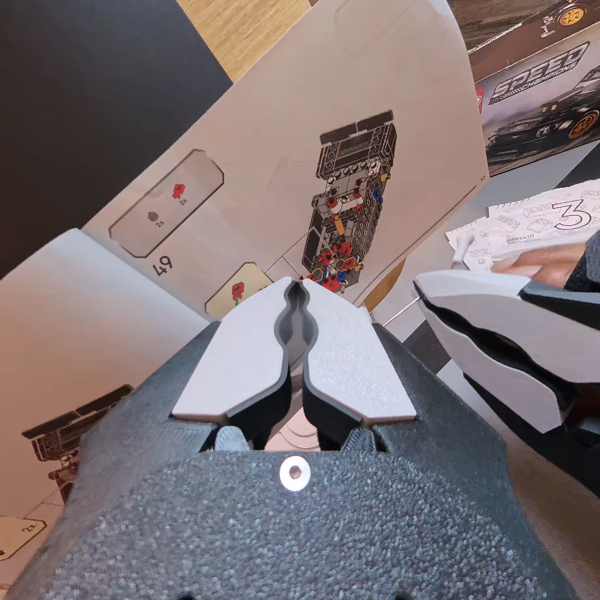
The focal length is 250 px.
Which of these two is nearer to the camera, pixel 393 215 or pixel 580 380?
pixel 580 380

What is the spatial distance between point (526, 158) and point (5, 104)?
477mm

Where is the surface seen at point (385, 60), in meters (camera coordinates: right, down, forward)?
(0.039, -0.108, 0.113)

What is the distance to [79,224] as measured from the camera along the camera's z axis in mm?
97

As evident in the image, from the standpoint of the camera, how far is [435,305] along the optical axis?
5.52 inches

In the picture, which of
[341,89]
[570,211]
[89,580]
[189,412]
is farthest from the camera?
[570,211]

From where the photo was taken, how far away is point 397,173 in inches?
5.28

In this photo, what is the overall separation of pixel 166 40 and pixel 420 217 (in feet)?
0.464

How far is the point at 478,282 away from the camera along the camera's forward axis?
0.119 meters

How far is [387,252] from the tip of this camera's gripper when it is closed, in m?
0.058

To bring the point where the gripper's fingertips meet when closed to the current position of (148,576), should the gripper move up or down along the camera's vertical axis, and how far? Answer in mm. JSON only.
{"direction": "down", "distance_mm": 50}

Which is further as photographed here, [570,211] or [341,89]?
[570,211]

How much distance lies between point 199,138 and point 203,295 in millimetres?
65

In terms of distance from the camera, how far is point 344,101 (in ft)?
0.371

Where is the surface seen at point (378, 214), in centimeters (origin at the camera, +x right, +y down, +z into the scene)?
(4.3, -4.7, 13.9)

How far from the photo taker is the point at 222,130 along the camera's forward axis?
10.1 centimetres

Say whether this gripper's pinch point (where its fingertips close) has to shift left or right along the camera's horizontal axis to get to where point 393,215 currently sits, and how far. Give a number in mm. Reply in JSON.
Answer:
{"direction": "right", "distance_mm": 54}

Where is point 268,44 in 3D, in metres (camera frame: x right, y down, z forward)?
(-0.013, -0.107, 0.105)

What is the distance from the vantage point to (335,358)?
0.080 meters

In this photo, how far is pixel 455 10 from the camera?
7.155ft

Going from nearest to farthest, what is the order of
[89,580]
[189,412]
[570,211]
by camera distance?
[89,580], [189,412], [570,211]

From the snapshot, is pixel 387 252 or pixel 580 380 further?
pixel 387 252

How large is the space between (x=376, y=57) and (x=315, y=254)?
90mm

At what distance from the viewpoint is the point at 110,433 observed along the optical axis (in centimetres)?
5.9

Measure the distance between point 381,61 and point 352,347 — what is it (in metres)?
0.127

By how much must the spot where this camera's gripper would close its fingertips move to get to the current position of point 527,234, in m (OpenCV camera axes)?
(0.257, -0.065, 0.140)

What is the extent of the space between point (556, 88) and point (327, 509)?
419 millimetres
